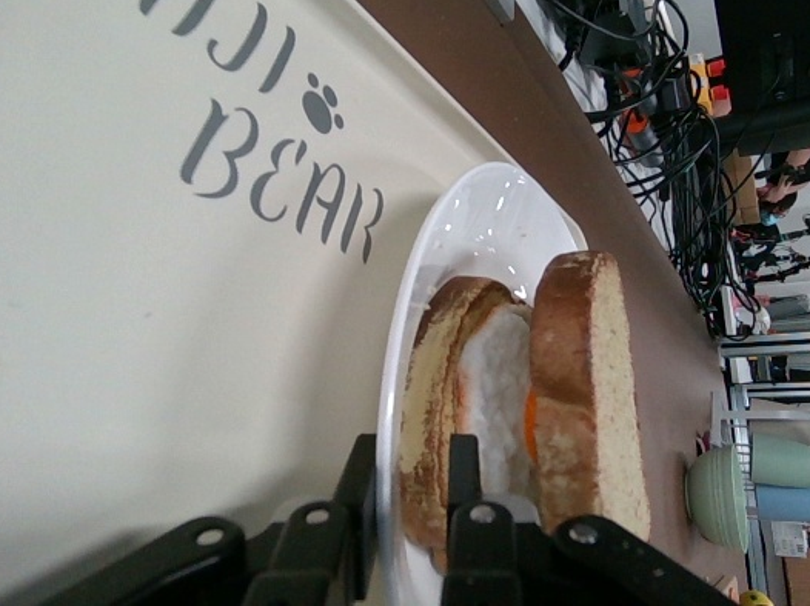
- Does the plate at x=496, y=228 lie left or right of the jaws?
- right
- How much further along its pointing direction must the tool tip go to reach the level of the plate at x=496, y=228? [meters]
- about 0.105 metres
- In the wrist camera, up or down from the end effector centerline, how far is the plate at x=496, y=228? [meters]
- 0.060 metres up
